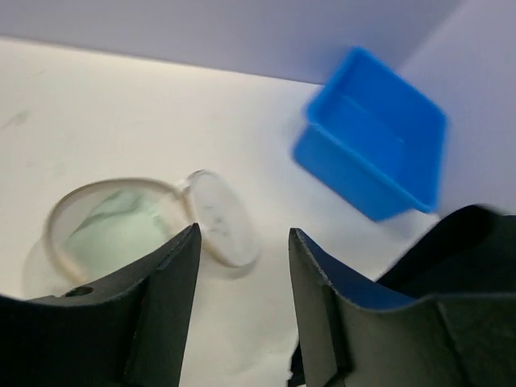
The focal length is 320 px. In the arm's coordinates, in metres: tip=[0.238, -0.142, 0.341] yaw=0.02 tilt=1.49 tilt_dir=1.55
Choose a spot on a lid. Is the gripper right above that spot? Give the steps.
Lid: pixel (214, 205)
Going straight down, the gripper lands at: (144, 341)
Error right in the image: about 0.063 m
Error up in the image: about 0.198 m
Image right, in the arm's axes = (cos(yaw), sin(yaw)) = (cos(0.02), sin(0.02)) = (1.000, 0.020)
Image up, in the arm's axes = (-sin(yaw), cos(yaw)) = (-0.020, 1.000)
Move = error right * image right + error up * image up = 0.063 * (1.000, 0.020) + 0.198 * (-0.020, 1.000) = (0.059, 0.199) m
New position = tip + move = (0.238, -0.142) + (0.059, 0.199) = (0.297, 0.057) m
Distance to move = sqrt(0.059^2 + 0.199^2) = 0.208 m
Lined up (within 0.02 m)? 0.208 >= 0.02, so no
